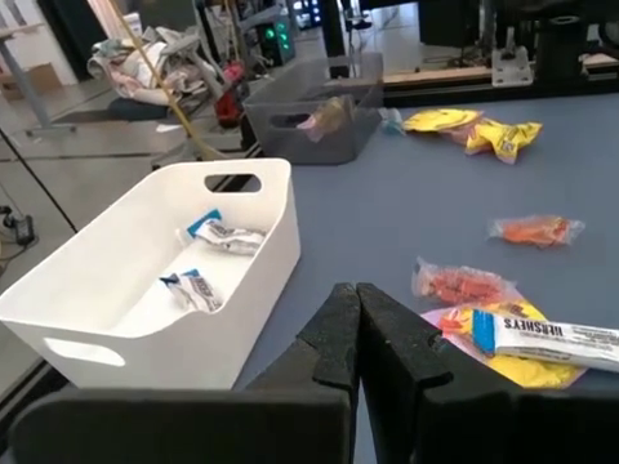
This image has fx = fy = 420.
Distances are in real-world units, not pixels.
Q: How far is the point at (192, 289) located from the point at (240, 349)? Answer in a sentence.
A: I get 7.2 cm.
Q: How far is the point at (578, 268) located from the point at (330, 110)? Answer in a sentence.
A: I get 28.9 cm.
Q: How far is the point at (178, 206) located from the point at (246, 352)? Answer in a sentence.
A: I get 17.6 cm.
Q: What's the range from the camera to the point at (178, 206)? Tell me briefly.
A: Estimated at 39.4 cm.
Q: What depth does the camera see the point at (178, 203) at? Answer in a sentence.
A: The point at (178, 203) sits about 39.3 cm away.
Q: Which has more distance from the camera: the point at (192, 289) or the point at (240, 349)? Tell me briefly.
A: The point at (192, 289), I'd say.
